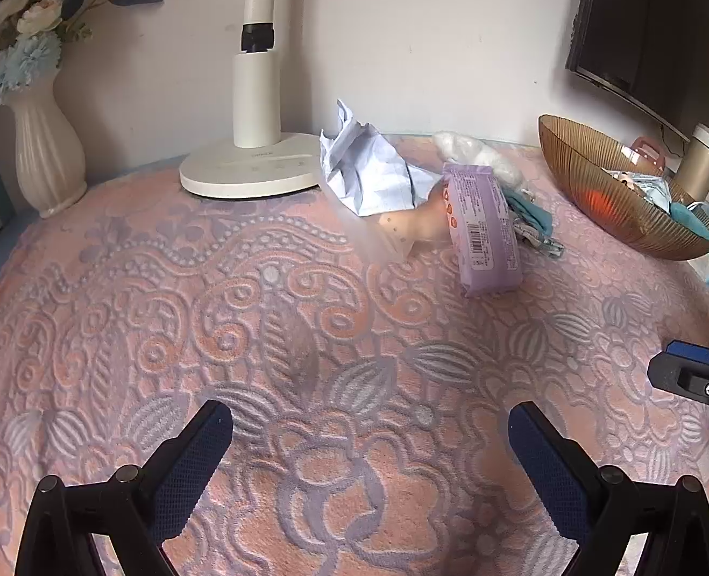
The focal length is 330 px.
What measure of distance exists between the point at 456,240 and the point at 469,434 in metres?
0.112

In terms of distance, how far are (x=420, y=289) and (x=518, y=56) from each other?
16.27 inches

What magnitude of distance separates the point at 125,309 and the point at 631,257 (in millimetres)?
417

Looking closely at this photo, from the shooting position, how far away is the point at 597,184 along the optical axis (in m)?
0.220

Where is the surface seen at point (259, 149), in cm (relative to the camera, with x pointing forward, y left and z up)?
(28.8, 9.1, 13.3)

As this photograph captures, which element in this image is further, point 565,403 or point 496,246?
point 496,246

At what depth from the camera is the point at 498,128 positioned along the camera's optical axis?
42.6 centimetres

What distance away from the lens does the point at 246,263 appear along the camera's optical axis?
193mm

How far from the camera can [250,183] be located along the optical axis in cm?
22.5

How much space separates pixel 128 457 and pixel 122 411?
23mm

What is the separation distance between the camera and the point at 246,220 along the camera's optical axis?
0.732ft

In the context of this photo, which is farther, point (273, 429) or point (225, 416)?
point (273, 429)

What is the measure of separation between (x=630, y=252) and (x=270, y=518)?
36.6 cm

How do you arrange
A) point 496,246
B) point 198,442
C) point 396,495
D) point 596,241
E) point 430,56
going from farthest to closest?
point 430,56
point 596,241
point 496,246
point 396,495
point 198,442

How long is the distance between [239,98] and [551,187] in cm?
33.8

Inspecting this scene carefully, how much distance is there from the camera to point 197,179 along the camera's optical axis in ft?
0.762

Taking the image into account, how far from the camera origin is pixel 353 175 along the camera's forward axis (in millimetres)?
181

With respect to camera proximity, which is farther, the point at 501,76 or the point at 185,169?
the point at 501,76

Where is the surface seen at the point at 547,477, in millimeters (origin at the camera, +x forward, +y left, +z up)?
(67, -52, -50)

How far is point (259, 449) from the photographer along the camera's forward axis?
11.8cm

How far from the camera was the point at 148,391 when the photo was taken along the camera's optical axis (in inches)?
5.05

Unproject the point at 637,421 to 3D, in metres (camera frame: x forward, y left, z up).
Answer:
(0.127, -0.163, -0.074)

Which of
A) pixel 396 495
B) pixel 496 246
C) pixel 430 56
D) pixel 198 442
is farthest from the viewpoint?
pixel 430 56
